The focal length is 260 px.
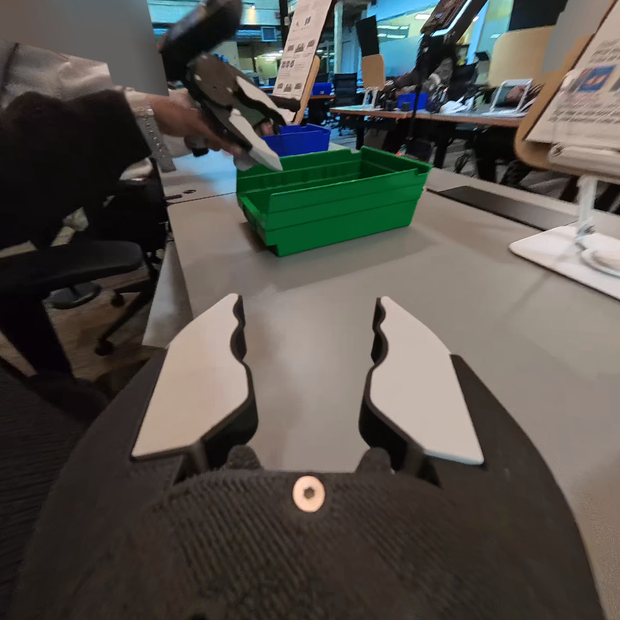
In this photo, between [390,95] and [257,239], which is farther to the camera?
[390,95]

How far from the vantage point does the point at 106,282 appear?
1.732 meters

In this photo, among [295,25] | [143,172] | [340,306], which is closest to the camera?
[340,306]

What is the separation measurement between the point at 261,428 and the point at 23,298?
353 mm

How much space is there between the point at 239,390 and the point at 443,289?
1.121ft

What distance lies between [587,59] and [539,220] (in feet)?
0.825

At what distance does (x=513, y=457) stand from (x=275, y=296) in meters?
0.313

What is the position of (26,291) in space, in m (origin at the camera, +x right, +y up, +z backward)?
(-0.345, 0.022, -0.323)

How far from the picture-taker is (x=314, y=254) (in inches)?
17.15

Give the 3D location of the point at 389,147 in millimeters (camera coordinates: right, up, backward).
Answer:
(811, 1652, -2690)

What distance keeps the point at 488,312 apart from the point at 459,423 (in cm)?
29.9

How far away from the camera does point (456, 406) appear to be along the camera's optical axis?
0.073 m

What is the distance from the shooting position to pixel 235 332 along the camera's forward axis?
0.099 m

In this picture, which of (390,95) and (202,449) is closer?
(202,449)

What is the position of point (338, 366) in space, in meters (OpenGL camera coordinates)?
(0.029, -0.057, -0.262)

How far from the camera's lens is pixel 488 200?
22.96 inches

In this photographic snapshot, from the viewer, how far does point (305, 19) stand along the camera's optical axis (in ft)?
3.349

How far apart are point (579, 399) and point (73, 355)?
1.686 metres

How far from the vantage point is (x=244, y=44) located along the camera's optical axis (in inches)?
195.26

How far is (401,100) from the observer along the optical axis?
89.89 inches

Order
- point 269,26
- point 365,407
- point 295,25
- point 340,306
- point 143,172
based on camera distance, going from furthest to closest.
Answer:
point 269,26 > point 295,25 > point 143,172 > point 340,306 > point 365,407

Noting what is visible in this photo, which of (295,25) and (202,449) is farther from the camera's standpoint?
(295,25)

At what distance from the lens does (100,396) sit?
30.0 cm
